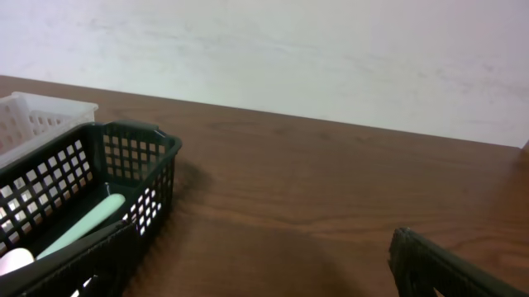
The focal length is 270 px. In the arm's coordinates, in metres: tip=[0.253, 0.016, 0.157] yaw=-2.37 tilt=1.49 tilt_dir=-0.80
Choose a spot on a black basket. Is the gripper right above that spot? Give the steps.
Black basket: pixel (124, 157)
Where the gripper would land: below the picture
Offset right in the picture ≈ -0.167 m
Offset up in the picture ≈ 0.217 m
Picture right, in the arm's axes = (cos(yaw), sin(yaw)) = (cos(-2.37), sin(-2.37)) = (-0.717, -0.697)
Picture up, in the arm's axes = (-sin(yaw), cos(yaw)) = (0.697, -0.717)
Move = offset right · picture right + offset up · picture up = -0.167 · (-0.717, -0.697) + 0.217 · (0.697, -0.717) = (0.271, -0.039) m
Target = tip + move = (0.253, 0.016) + (0.271, -0.039) = (0.524, -0.023) m
Length of the move = √(0.271² + (-0.039)²) = 0.274 m
Lined up (within 0.02 m)? 0.274 ≥ 0.02, so no
